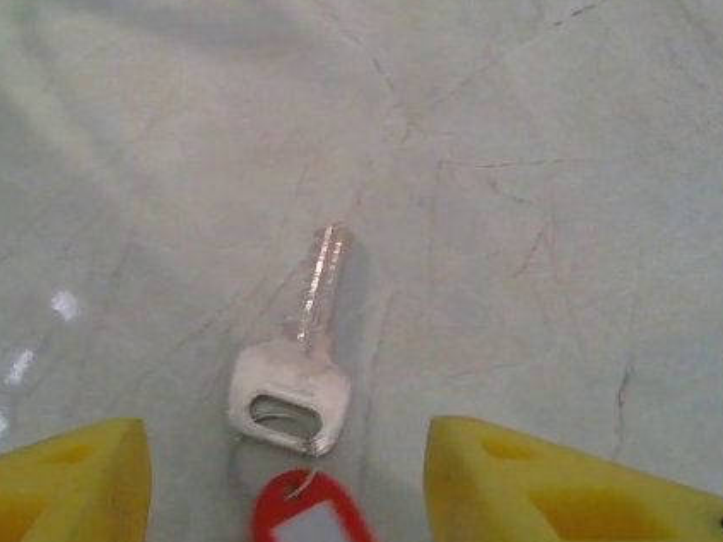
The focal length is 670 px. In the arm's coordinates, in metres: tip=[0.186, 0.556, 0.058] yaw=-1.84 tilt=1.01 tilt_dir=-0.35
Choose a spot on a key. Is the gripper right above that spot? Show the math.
Key: pixel (294, 387)
Spot straight below the gripper: (263, 492)
Offset right in the picture ≈ 0.007 m
Offset up in the picture ≈ 0.021 m
Picture right, in the arm's axes = (cos(yaw), sin(yaw)) = (cos(-1.84), sin(-1.84)) = (-0.266, -0.964)
Picture up, in the arm's axes = (-sin(yaw), cos(yaw)) = (0.964, -0.266)
Move = offset right × picture right + offset up × picture up = 0.007 × (-0.266, -0.964) + 0.021 × (0.964, -0.266) = (0.018, -0.012) m
Target = tip + move = (0.186, 0.556) + (0.018, -0.012) = (0.204, 0.544) m
Length of the move = √(0.018² + (-0.012)²) = 0.022 m
Lined up (within 0.02 m)? 0.022 ≥ 0.02, so no
